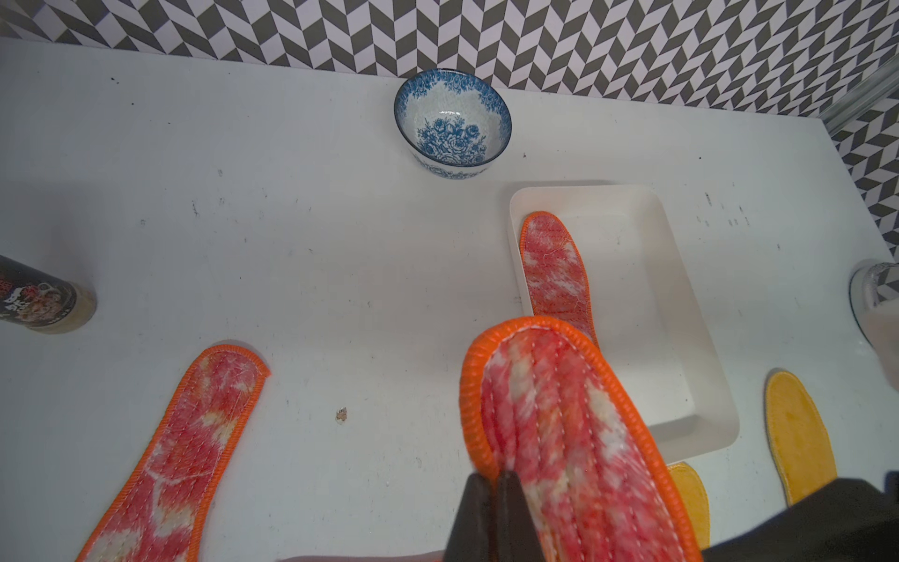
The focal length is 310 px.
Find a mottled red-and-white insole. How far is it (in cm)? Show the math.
Position in the image: (550, 256)
Edge pixels: (527, 287), (586, 274)
Apparent span = √((586 - 527)² + (287 - 274)²) = 60 px
Actual span ≈ 6.9 cm
Distance from the camera = focal length · actual span / apparent span = 310 · 6.9 / 60 = 35.6 cm
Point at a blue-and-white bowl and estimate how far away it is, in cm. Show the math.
Position in the image: (454, 120)
Edge pixels: (410, 145), (499, 95)
Apparent span = √((499 - 410)² + (145 - 95)²) = 102 px
Actual span ≈ 11.9 cm
Distance from the camera = focal length · actual span / apparent span = 310 · 11.9 / 102 = 36.2 cm
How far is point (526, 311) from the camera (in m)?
0.329
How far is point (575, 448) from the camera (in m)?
0.108
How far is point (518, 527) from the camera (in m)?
0.065
